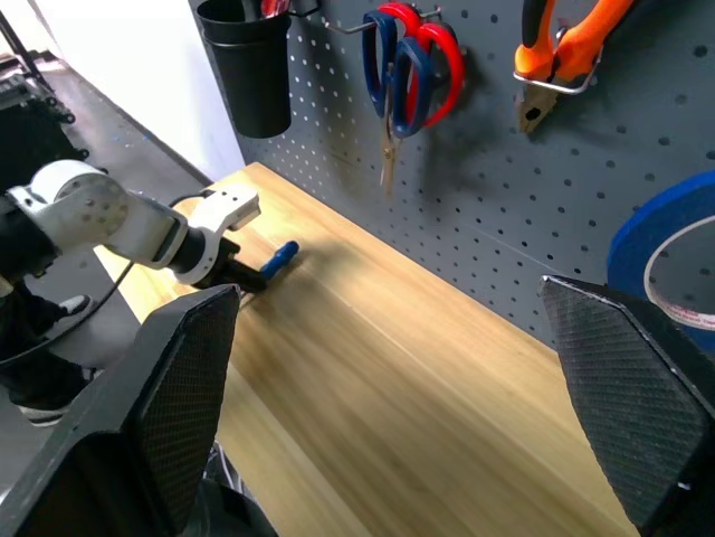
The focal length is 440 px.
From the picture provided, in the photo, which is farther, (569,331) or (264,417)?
(264,417)

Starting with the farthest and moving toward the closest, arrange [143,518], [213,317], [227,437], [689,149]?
[227,437] → [689,149] → [213,317] → [143,518]

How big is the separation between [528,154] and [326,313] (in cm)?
27.3

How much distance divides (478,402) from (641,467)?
35.0 cm

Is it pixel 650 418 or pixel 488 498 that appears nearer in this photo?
pixel 650 418

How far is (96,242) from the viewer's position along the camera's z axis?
35.6cm

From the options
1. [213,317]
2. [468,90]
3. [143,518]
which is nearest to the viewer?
[143,518]

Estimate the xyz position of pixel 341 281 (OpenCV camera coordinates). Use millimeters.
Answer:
(-10, 19, 532)

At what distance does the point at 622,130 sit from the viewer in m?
0.270

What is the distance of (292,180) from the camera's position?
28.83 inches

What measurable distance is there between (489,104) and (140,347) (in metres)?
0.326

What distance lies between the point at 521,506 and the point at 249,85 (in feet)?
1.440

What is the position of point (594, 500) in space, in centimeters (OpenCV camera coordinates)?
(18.8, 18.0, 32.9)

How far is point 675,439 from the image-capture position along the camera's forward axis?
6.2 cm

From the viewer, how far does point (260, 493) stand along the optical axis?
377 millimetres

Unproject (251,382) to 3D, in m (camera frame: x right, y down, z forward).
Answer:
(-0.101, 0.121, 0.455)

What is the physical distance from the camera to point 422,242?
21.11 inches

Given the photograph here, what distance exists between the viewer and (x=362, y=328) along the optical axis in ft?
1.573

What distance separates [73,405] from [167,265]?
0.392 meters

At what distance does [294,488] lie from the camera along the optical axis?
0.374m

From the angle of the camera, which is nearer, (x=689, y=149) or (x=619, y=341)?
(x=619, y=341)

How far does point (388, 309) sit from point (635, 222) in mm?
287

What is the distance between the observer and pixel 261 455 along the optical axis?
400mm
